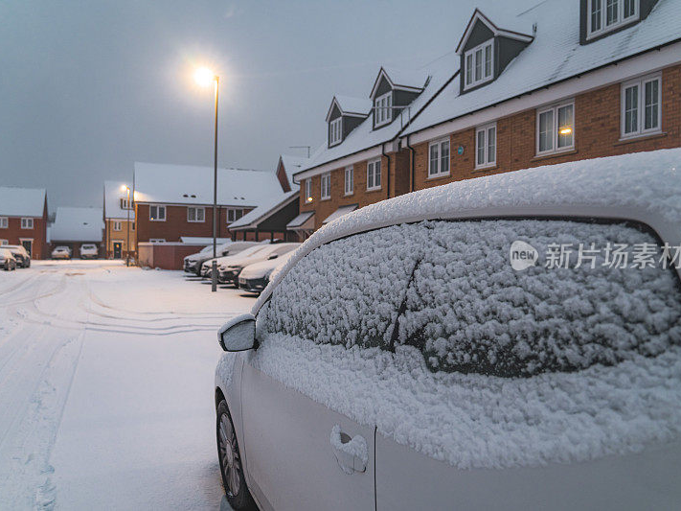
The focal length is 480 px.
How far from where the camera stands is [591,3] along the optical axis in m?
13.1

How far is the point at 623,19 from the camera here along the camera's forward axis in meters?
12.4

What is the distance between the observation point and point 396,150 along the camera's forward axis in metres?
19.4

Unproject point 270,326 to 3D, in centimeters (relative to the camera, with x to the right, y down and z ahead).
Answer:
(-37, 38, 260)

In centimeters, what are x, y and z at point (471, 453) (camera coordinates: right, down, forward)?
(31, 47, 115)

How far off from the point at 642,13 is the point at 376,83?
486 inches

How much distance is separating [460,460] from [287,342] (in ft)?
4.22

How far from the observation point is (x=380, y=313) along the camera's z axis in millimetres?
1716

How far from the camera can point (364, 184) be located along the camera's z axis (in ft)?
71.6

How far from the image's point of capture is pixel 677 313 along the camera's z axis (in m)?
1.00

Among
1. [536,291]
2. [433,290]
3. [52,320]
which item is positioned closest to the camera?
[536,291]

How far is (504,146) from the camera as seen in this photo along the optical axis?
1486cm

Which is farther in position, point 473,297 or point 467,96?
point 467,96

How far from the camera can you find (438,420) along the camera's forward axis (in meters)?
1.27

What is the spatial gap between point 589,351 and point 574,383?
0.08m

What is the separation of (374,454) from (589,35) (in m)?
15.1

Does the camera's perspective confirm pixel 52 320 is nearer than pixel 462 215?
No

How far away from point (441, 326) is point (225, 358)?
205cm

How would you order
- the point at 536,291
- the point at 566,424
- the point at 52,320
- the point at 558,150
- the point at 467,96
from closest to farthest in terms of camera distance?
1. the point at 566,424
2. the point at 536,291
3. the point at 52,320
4. the point at 558,150
5. the point at 467,96

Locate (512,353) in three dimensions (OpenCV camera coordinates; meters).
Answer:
(0.44, 0.25, 1.23)

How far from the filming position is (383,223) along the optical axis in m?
1.86

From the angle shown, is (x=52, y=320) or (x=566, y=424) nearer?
(x=566, y=424)

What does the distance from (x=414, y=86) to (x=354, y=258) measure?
21597 millimetres
